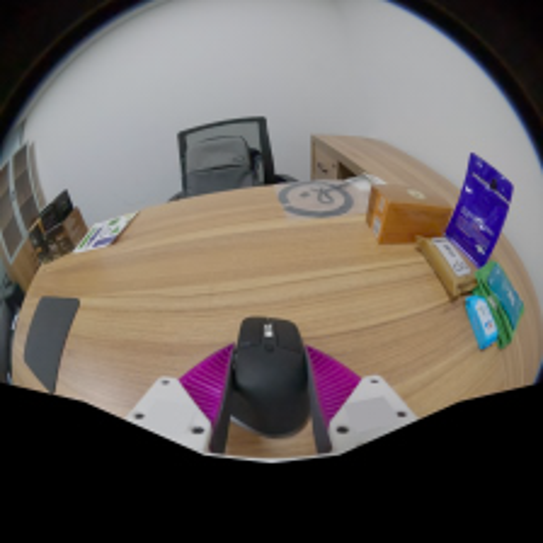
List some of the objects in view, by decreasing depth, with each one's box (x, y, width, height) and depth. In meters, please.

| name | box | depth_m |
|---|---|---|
| black office chair | [170, 116, 126, 85] | 0.759 |
| orange cardboard box | [366, 184, 87, 61] | 0.273 |

